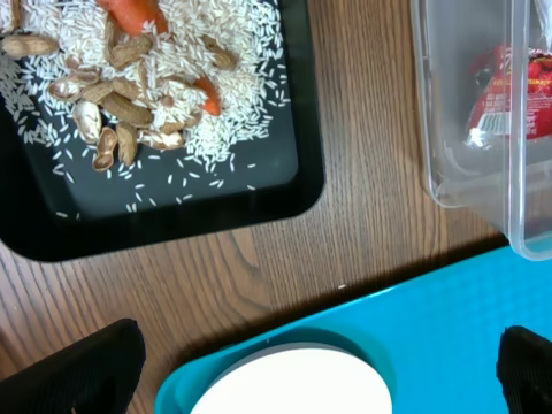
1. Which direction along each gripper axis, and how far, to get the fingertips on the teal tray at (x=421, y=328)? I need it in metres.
The fingertips will meet the teal tray at (x=421, y=328) after a gripper-frame move of 0.092 metres to the right, 0.181 metres down and 0.193 metres forward.
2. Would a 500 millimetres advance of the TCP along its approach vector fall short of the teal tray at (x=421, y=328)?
No
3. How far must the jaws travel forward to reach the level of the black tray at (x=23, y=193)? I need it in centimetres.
About 13.4 centimetres, forward only.
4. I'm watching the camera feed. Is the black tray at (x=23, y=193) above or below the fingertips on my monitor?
In the image, the black tray at (x=23, y=193) is above the fingertips.
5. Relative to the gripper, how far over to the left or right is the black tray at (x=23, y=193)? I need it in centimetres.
18.1 centimetres to the left to line up with the black tray at (x=23, y=193).
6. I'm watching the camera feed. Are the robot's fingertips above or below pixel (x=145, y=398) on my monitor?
In the frame, the robot's fingertips are above pixel (x=145, y=398).
